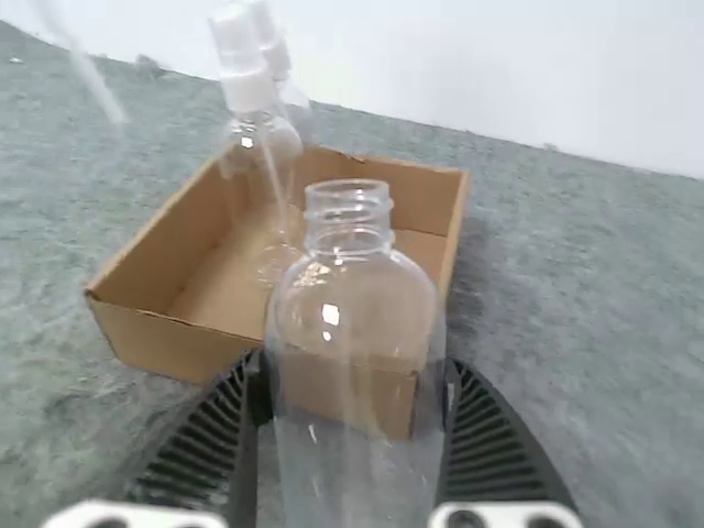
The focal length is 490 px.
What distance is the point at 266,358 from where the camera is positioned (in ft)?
0.413

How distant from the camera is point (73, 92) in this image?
21.46 inches

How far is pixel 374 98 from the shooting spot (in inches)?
21.18

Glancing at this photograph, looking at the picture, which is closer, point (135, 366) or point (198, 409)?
point (198, 409)

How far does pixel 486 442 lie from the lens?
3.77 inches

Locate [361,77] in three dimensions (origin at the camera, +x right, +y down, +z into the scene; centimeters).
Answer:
(-0.1, -19.9, 52.8)

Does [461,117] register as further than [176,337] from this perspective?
Yes

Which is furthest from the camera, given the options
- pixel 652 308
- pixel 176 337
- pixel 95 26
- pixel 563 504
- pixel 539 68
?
pixel 95 26

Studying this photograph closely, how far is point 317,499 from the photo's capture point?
13.1cm

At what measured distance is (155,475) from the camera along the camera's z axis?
85 millimetres

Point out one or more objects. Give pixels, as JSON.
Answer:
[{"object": "box", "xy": [165, 320]}]

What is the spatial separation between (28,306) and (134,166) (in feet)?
0.579

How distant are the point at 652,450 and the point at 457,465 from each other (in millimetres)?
227

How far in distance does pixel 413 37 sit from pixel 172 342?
1.240 ft

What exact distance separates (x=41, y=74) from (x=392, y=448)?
2.136 ft

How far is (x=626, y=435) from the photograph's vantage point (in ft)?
0.882

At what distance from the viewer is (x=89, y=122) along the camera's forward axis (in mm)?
496

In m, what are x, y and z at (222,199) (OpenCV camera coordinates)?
(-0.101, -0.048, 0.360)
